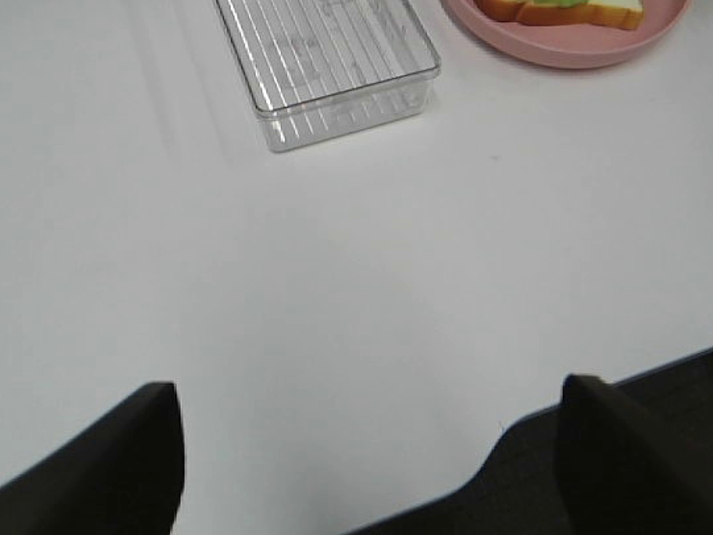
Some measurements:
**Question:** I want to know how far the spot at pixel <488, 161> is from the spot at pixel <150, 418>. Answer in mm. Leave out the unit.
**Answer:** 401

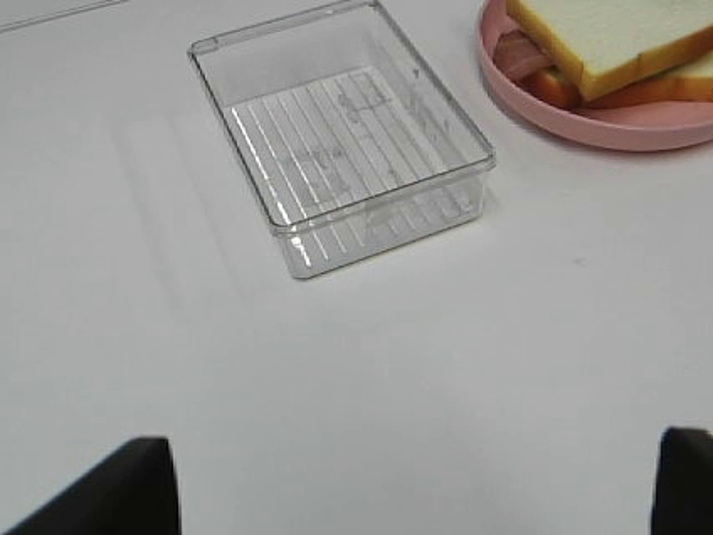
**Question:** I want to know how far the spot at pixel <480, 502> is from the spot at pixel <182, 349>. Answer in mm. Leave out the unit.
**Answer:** 179

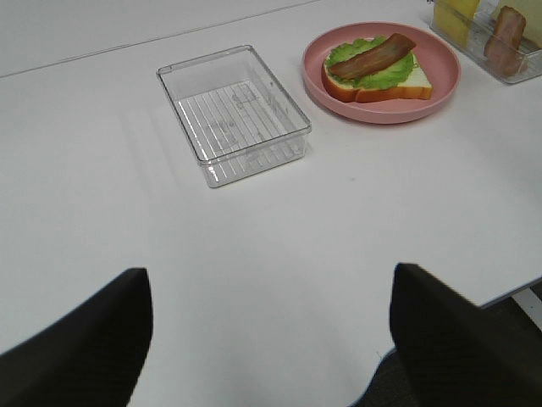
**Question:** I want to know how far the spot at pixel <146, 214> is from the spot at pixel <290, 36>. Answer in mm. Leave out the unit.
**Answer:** 389

